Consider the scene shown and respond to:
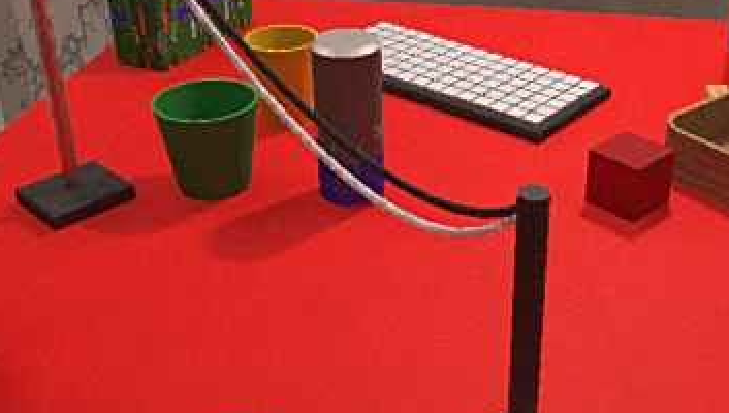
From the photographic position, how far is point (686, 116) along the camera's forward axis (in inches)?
31.48

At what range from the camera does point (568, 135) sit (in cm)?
86.6

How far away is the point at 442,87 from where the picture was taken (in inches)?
36.40

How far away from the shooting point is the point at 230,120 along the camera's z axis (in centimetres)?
74.5

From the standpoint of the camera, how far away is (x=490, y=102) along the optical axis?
89.3 centimetres
